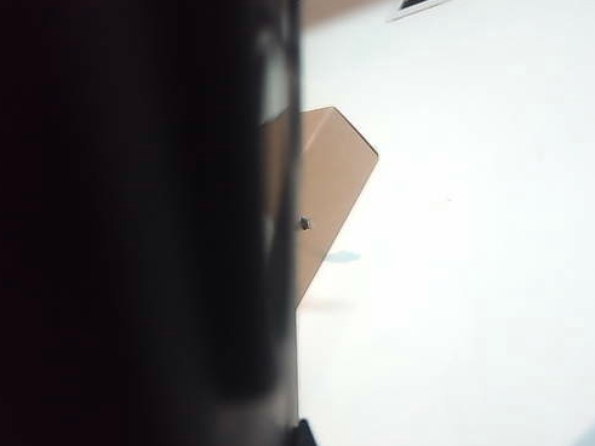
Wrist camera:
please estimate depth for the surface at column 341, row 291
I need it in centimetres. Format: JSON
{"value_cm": 40.7}

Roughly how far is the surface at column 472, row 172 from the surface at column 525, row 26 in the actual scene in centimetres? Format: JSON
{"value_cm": 15.5}

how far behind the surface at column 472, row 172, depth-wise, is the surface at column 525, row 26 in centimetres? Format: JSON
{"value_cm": 6.3}

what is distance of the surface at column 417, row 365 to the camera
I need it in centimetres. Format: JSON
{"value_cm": 32.1}

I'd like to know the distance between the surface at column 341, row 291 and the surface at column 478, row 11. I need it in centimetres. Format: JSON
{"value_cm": 30.4}

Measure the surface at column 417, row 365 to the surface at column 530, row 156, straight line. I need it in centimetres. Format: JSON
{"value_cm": 15.7}

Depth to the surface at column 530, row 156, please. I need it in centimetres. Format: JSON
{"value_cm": 36.0}

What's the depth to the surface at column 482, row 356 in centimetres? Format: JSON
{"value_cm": 29.6}

